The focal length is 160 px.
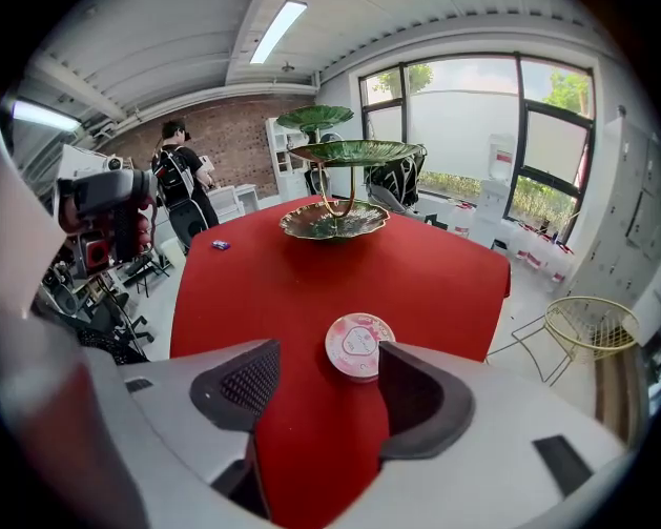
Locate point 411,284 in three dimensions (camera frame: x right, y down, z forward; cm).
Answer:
(12.5, 3.1, 23.1)

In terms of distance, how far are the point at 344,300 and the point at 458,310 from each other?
0.163m

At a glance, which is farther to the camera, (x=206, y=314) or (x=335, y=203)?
(x=335, y=203)

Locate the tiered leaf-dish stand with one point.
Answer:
[333, 217]

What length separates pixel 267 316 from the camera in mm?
205

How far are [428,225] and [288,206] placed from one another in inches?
21.17

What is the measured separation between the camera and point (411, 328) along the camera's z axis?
0.567 feet

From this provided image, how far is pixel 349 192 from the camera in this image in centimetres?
335.9

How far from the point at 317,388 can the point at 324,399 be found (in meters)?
0.012

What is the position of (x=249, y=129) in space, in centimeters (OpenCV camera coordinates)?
(-156.6, -262.9, 233.0)

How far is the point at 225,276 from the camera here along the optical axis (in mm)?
286

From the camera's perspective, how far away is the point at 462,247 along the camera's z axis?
297 mm

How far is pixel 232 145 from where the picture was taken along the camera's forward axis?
7.542 feet

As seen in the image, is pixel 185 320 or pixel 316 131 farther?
pixel 316 131

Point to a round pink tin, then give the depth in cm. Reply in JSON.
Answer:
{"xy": [358, 346], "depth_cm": 14.0}

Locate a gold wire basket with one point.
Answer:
(591, 323)

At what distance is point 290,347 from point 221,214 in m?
2.576

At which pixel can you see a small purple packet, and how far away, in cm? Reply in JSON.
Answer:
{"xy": [219, 245], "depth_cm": 38.8}

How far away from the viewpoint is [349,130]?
2.541m

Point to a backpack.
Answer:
(183,181)

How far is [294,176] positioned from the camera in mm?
2744

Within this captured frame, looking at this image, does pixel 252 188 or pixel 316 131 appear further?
pixel 252 188
